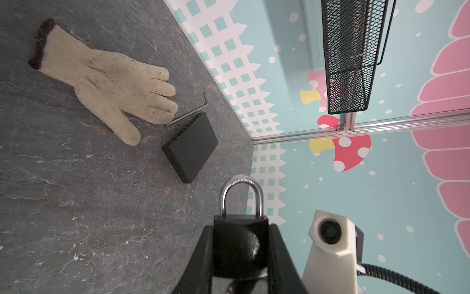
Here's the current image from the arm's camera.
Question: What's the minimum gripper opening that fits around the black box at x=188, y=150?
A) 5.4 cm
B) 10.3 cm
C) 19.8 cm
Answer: B

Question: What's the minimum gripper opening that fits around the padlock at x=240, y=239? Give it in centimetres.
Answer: 2.9 cm

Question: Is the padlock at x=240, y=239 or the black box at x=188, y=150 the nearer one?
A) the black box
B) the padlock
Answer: B

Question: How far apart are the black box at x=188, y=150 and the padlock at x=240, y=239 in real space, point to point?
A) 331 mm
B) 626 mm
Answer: A

